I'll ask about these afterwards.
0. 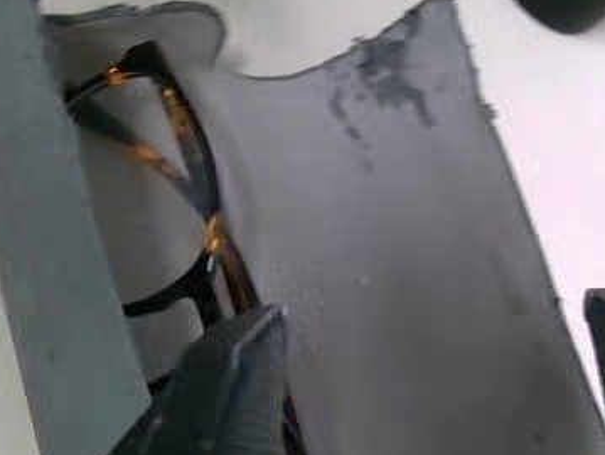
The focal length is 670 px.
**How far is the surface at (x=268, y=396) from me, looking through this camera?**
8.6cm

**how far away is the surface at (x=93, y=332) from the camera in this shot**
10.0cm

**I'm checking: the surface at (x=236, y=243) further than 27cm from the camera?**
nope

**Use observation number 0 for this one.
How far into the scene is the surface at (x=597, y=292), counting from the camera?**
9.8cm

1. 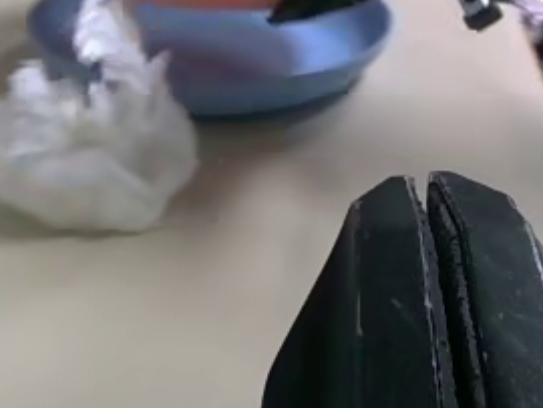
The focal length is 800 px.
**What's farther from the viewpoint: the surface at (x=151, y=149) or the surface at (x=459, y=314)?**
the surface at (x=151, y=149)

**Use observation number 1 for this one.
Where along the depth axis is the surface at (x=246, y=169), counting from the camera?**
34.0cm

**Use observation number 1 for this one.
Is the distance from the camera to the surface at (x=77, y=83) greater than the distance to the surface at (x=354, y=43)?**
nope

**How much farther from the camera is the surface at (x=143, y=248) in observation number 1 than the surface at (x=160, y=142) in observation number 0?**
14.8cm

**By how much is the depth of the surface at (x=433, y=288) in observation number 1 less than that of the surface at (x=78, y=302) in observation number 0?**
3.1cm

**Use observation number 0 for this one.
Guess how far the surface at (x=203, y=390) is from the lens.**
7.2cm

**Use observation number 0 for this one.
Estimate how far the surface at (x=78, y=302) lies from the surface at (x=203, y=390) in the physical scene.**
3.9cm

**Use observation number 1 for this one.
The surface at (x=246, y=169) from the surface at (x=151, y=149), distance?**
5.1cm

